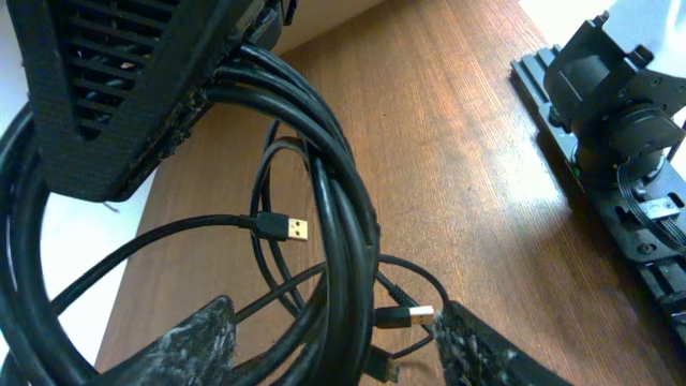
- Tell me the distance from the camera to the spot at pixel column 407, row 39. No need to be exact. Don't use digits.
- six hundred thirty-five millimetres
- Please give distance of the black base plate located at column 642, row 262 from the spot at pixel column 407, row 39. No need to be exact. Don't use digits.
- five hundred four millimetres
- Find the depth of the black base plate located at column 642, row 262. No need to be exact. Don't use digits.
- two hundred eighty-seven millimetres
- Please report the distance between the lens and the spot at pixel column 346, row 124. No need to be exact. Don't use digits.
- five hundred eighty-eight millimetres
